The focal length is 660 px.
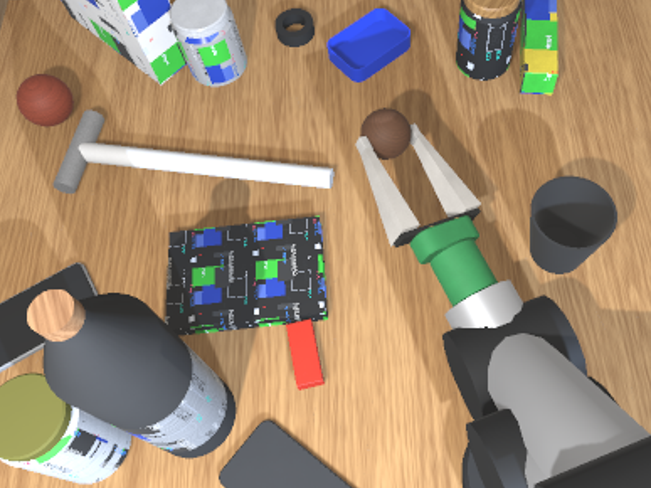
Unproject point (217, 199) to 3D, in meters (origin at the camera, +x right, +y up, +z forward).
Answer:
(-0.131, 0.055, 0.823)

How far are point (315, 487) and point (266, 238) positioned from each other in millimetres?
276

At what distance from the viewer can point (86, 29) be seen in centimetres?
97.6

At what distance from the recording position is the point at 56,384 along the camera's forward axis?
478mm

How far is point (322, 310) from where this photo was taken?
0.719 m

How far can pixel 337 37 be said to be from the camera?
2.925 ft

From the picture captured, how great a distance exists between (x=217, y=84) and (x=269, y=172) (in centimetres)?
17.2

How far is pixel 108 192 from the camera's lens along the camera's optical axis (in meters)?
0.845

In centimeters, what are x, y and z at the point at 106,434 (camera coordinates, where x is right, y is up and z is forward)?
(-20.6, -18.1, 64.4)

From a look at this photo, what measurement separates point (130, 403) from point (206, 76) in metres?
0.512

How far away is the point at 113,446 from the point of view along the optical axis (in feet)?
2.167

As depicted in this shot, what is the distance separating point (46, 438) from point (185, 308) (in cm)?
21.0

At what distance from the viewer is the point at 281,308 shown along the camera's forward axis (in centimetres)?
72.6

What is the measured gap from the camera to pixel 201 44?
0.824 metres
